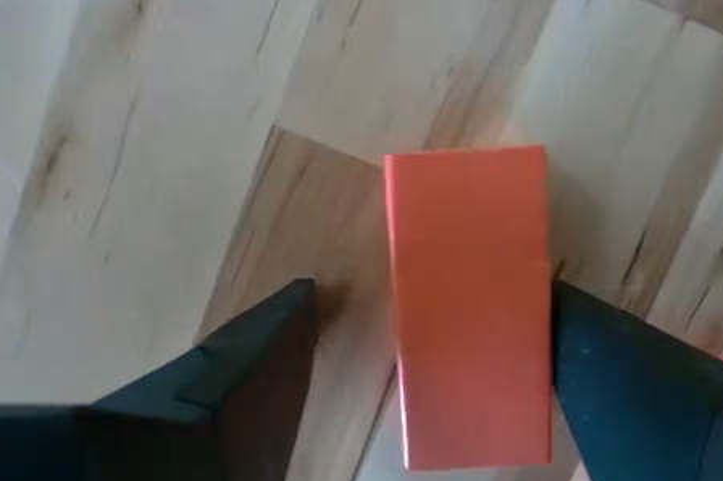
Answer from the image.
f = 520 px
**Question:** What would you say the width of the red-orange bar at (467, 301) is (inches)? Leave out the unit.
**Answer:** 1.1

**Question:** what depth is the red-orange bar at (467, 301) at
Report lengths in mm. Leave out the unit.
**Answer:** 92

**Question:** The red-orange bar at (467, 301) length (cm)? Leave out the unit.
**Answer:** 5.8

